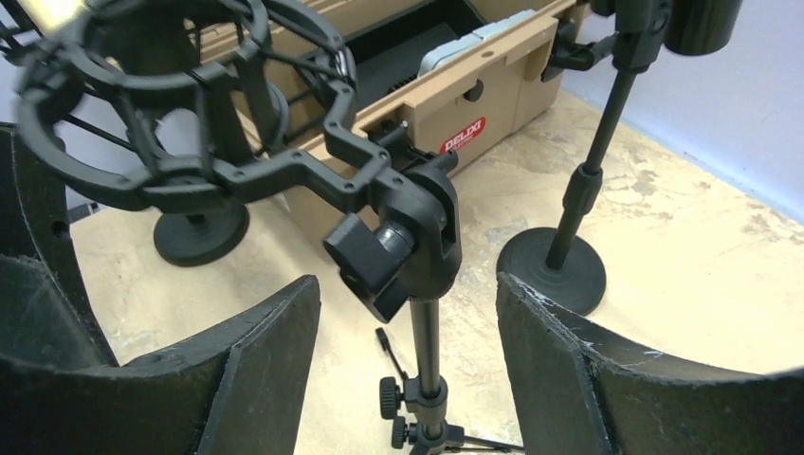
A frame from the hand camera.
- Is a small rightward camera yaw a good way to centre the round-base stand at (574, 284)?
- yes
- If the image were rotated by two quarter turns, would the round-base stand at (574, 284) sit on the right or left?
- left
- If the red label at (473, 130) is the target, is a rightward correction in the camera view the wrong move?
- no
